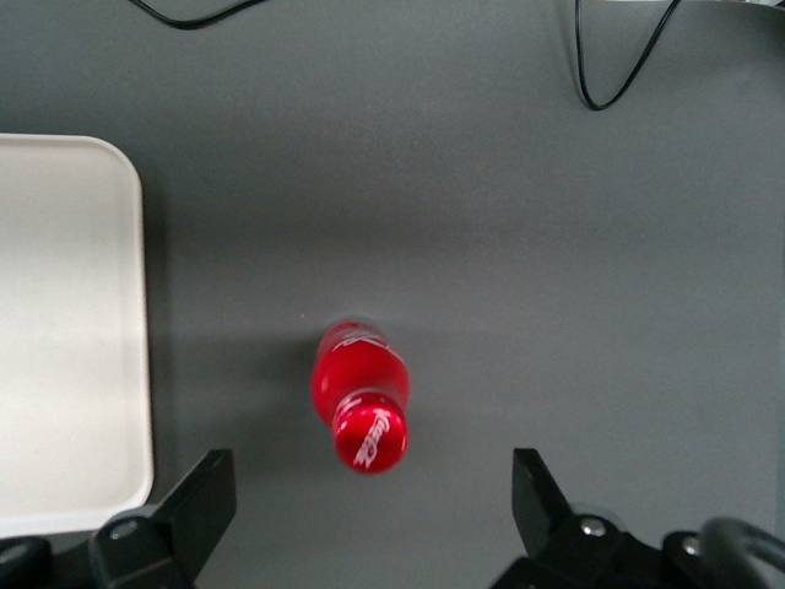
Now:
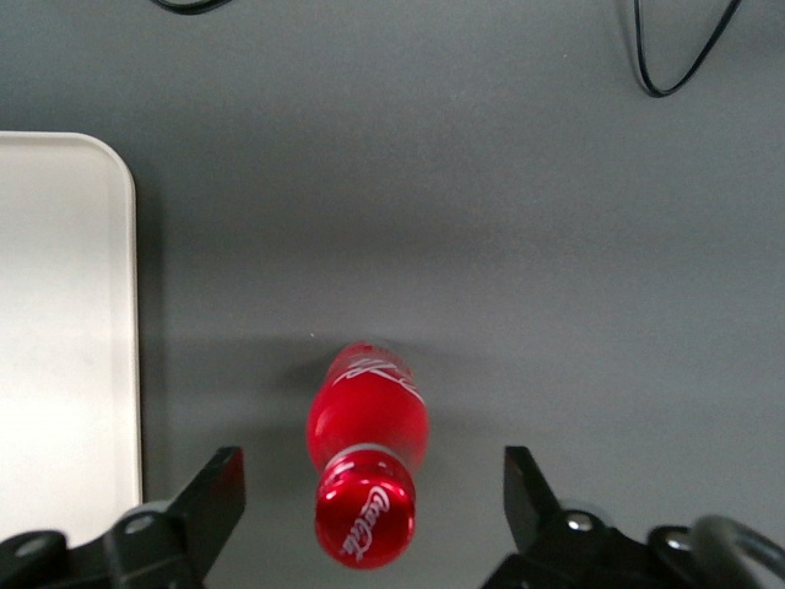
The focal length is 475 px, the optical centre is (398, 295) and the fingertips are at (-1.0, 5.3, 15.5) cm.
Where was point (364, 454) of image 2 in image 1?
[367, 394]
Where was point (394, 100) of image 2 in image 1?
[372, 109]
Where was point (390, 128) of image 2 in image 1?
[369, 134]
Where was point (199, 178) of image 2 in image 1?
[199, 177]
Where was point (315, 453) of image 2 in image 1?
[321, 405]
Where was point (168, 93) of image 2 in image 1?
[169, 100]
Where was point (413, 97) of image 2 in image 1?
[389, 107]
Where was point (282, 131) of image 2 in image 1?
[273, 136]
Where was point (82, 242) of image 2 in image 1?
[93, 234]
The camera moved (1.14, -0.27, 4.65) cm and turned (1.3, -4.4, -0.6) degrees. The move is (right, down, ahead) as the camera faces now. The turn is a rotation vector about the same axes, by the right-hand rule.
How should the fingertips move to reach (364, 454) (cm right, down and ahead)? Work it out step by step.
In image 1: (367, 394)
Lens distortion: small
With the camera's turn undone = (367, 394) rotated by (-1.3, 4.4, 0.6) degrees = (402, 405)
Disparity in y = 405 - 454 = -49 px
Pixels from centre = 405 - 295 = 110 px
Depth = (focal length · move down - pixels from centre · move ahead) / disparity = (475 · (-0.27) - 110 · 4.65) / (-49) = (-128.25 - 511.5) / (-49) = -639.75 / (-49) = 13.1 cm
Right of the camera = (x - centre x) · depth / focal length = (364 - 398) · 13.1 / 475 = -0.9 cm
Down from the camera = (y - centre y) · depth / focal length = (454 - 295) · 13.1 / 475 = 4.4 cm
From the fingertips = (right, down, depth) - fingertips = (-0.9, 4.4, 13.1) - (-1.0, 5.3, 15.5) = (0.1, -0.9, -2.4) cm
If I closed now, would that point be between the fingertips? maybe
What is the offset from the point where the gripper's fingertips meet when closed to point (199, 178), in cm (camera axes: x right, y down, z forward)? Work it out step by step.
In image 1: (199, 177)
Lens distortion: small
With the camera's turn undone = (199, 177) rotated by (-1.3, 4.4, 0.6) degrees = (243, 190)
Disparity in x = 243 - 199 = 44 px
Pixels from centre = 243 - 398 = -155 px
Depth = (focal length · move right - pixels from centre · move ahead) / disparity = (475 · 1.14 - (-155) · 4.65) / 44 = (541.5 - (-720.75)) / 44 = 1262.25 / 44 = 28.7 cm
Right of the camera = (x - centre x) · depth / focal length = (199 - 398) · 28.7 / 475 = -12.0 cm
Down from the camera = (y - centre y) · depth / focal length = (178 - 295) · 28.7 / 475 = -7.1 cm
From the fingertips = (right, down, depth) - fingertips = (-12.0, -7.1, 28.7) - (-1.0, 5.3, 15.5) = (-11.0, -12.4, 13.2) cm
If I closed now, would that point be between the fingertips? no
